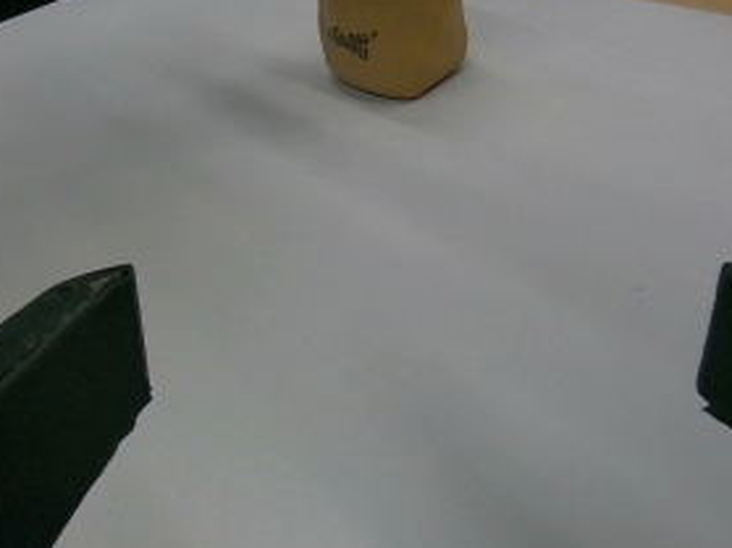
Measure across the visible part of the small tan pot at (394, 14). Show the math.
Physical size ≈ 7.7 cm
Edge pixels: (318, 15), (463, 15)
Size in the image = 463 - 318 = 145 px
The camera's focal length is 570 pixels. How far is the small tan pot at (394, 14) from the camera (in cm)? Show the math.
Distance = focal length × physical size / size in the image = 570 × 7.7 / 145 = 30.3 cm
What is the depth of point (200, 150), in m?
0.308
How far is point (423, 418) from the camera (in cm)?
17.3
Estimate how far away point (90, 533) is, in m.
0.162
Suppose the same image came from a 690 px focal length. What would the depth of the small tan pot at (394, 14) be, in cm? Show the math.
Distance = focal length × physical size / size in the image = 690 × 7.7 / 145 = 36.6 cm
